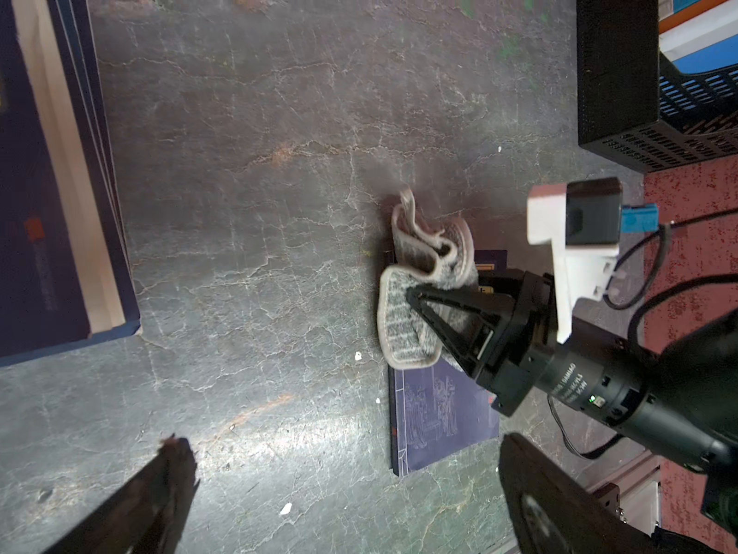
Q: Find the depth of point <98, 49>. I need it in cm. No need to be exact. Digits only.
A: 17
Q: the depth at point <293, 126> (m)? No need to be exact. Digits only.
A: 0.23
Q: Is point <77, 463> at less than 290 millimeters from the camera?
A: yes
